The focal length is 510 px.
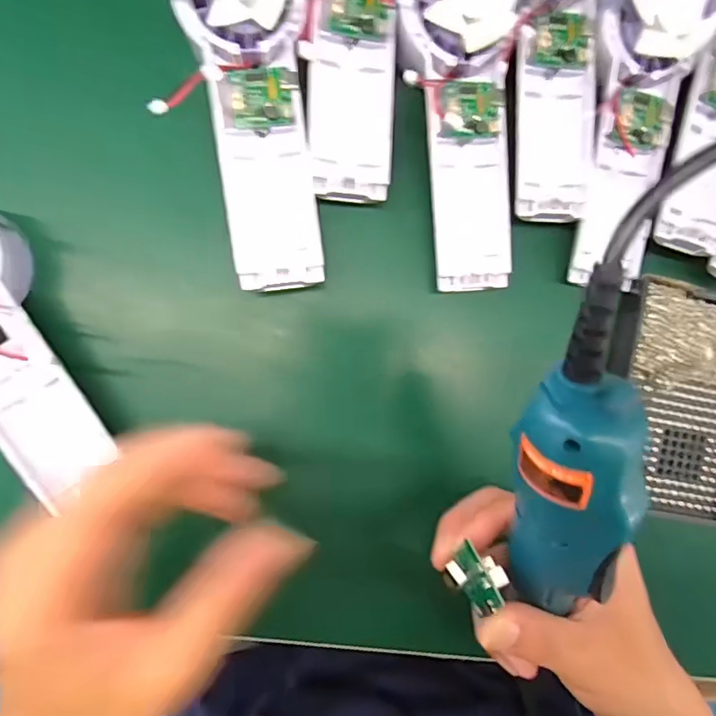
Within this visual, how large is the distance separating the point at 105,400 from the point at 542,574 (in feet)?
0.811

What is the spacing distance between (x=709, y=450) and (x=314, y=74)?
31.3 cm

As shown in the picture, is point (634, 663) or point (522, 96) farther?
point (522, 96)

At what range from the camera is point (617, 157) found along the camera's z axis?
0.964ft

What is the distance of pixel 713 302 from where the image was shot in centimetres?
29.5

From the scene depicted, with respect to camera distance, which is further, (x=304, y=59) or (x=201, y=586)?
(x=304, y=59)

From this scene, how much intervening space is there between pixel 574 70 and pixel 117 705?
1.170ft

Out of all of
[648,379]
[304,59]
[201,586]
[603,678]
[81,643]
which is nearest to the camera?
[81,643]

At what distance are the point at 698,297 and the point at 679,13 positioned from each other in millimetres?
151

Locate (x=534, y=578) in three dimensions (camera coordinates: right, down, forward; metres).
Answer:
(0.073, 0.091, 0.204)

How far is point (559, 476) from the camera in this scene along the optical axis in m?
0.154

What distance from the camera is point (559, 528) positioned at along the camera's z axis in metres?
0.175

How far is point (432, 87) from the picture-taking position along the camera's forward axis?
268 millimetres

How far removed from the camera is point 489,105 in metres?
0.274

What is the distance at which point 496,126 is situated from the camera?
0.277 meters

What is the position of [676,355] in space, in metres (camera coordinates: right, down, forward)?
(0.192, -0.001, 0.294)

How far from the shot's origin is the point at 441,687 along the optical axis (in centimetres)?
36.6

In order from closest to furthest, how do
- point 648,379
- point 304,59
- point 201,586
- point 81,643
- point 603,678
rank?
point 81,643 → point 201,586 → point 603,678 → point 304,59 → point 648,379

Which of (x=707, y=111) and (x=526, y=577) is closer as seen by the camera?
(x=526, y=577)

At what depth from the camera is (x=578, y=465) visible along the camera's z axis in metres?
0.149

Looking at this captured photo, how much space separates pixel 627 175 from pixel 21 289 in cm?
33.9

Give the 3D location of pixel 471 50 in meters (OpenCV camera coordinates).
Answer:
(0.060, -0.159, 0.266)

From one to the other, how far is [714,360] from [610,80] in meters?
0.173
